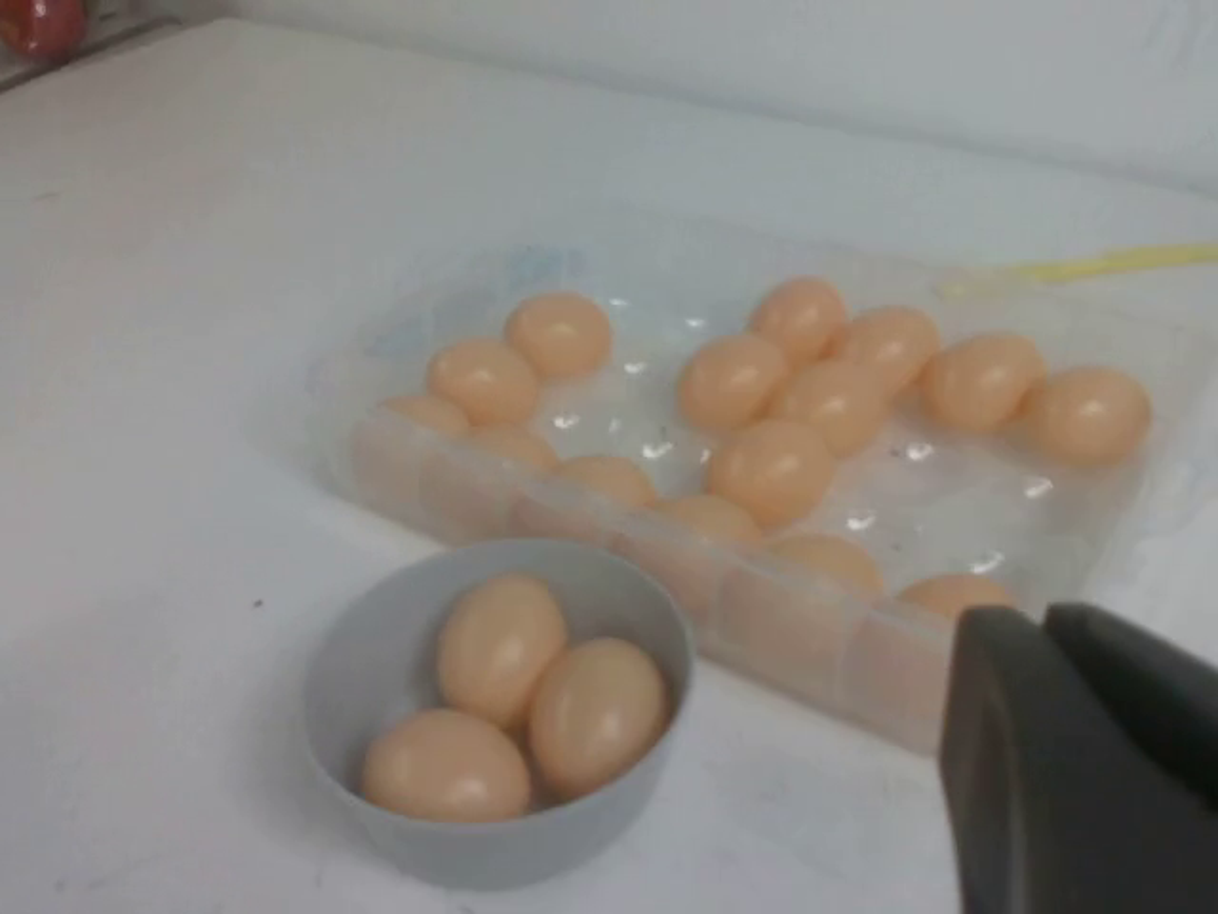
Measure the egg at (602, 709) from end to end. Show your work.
Actual size: about 4.7 cm
Edge pixels: (530, 746), (663, 679)
Apparent size = sqrt((663 - 530)^2 + (746 - 679)^2) = 149 px
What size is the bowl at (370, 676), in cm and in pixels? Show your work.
Actual size: about 12.1 cm
Edge pixels: (357, 822), (656, 583)
Apparent size = sqrt((656 - 357)^2 + (822 - 583)^2) = 383 px
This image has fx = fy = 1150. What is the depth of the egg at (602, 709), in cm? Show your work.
Distance from the camera = focal length * actual size / apparent size = 1150 * 4.7 / 149 = 36.3 cm
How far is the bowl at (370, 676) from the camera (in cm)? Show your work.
Distance from the camera = focal length * actual size / apparent size = 1150 * 12.1 / 383 = 36.3 cm
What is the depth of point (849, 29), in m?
0.80
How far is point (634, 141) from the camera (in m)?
0.85
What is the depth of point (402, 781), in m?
0.33
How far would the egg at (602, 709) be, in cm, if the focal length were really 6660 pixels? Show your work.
Distance from the camera = focal length * actual size / apparent size = 6660 * 4.7 / 149 = 210.1 cm
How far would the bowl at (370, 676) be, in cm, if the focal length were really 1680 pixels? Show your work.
Distance from the camera = focal length * actual size / apparent size = 1680 * 12.1 / 383 = 53.1 cm
